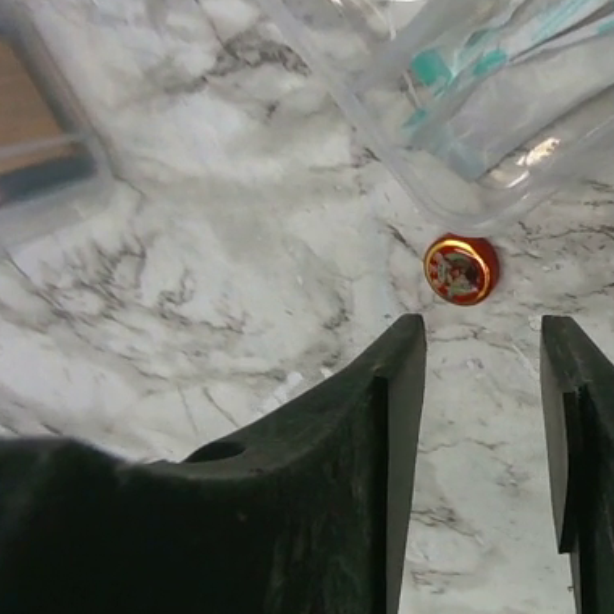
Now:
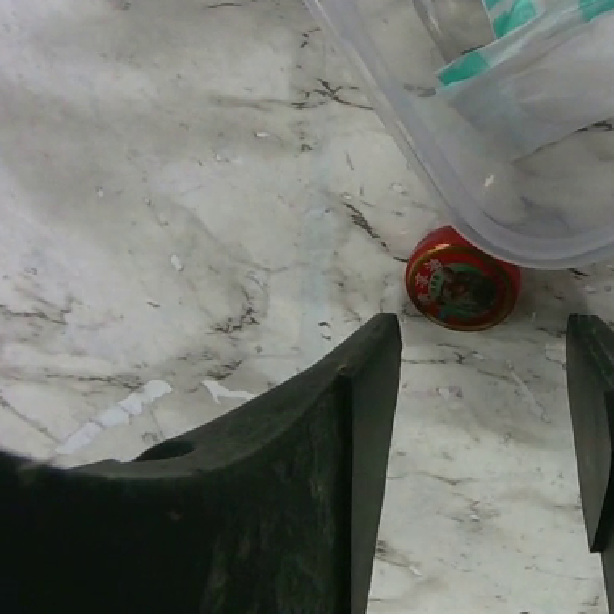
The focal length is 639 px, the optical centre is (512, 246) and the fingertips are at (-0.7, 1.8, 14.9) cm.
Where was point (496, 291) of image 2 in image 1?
[479, 271]
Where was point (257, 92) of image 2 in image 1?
[334, 161]
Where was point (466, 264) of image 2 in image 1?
[457, 254]
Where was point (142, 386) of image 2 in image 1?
[286, 378]
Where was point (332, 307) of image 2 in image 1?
[390, 302]
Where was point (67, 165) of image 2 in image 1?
[241, 222]
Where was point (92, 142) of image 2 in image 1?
[253, 206]
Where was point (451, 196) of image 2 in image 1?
[431, 206]
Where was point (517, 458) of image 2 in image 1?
[531, 420]
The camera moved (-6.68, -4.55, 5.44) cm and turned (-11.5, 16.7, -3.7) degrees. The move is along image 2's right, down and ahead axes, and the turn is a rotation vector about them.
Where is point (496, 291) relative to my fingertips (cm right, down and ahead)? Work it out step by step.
Same point in image 1: (479, 271)
Lens distortion: small
With the camera's turn undone = (479, 271) rotated by (11.5, -16.7, 3.7) degrees = (284, 130)
Parallax in x = 284 − 496 = -212 px
Pixels from centre = 284 − 512 = -228 px
Depth = (focal length × move right − pixels from centre × move ahead) / parallax = (639 × (-6.68) − (-228) × 5.44) / (-212) = (-4268.52 − (-1240.32)) / (-212) = -3028.2 / (-212) = 14.3 cm
Right of the camera = (x − centre x) × depth / focal length = (496 − 512) × 14.3 / 639 = -0.4 cm
Down from the camera = (y − centre y) × depth / focal length = (291 − 246) × 14.3 / 639 = 1.0 cm
From the fingertips = (right, down, depth) − fingertips = (-0.4, 1.0, 14.3) − (-0.7, 1.8, 14.9) = (0.3, -0.8, -0.6) cm
Between the fingers? maybe
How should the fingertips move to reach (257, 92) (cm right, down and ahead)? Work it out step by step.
Same point in image 1: (334, 161)
Lens distortion: small
With the camera's turn undone = (334, 161) rotated by (11.5, -16.7, 3.7) degrees = (103, -19)
Parallax in x = 103 − 257 = -154 px
Pixels from centre = 103 − 512 = -409 px
Depth = (focal length × move right − pixels from centre × move ahead) / parallax = (639 × (-6.68) − (-409) × 5.44) / (-154) = (-4268.52 − (-2224.96)) / (-154) = -2043.56 / (-154) = 13.3 cm
Right of the camera = (x − centre x) × depth / focal length = (257 − 512) × 13.3 / 639 = -5.3 cm
Down from the camera = (y − centre y) × depth / focal length = (92 − 246) × 13.3 / 639 = -3.2 cm
From the fingertips = (right, down, depth) − fingertips = (-5.3, -3.2, 13.3) − (-0.7, 1.8, 14.9) = (-4.6, -5.0, -1.6) cm
Between the fingers? no
